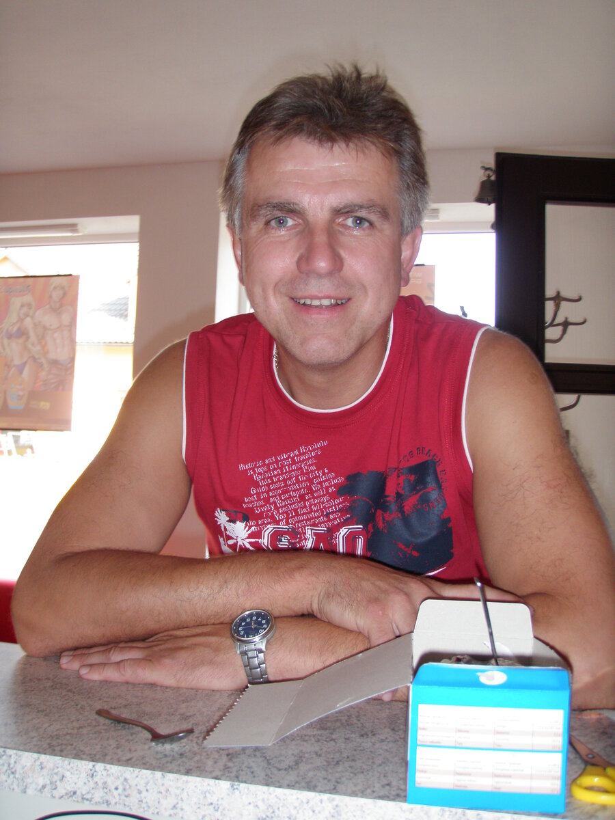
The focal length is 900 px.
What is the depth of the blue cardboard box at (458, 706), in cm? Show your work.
Edge pixels: (205, 738), (567, 761)
Physical span ~ 25.0 cm
Apparent span = sqrt((567 - 205)**2 + (761 - 738)**2) = 363 px
Distance = focal length * physical span / apparent span = 900 * 25.0 / 363 = 62.0 cm
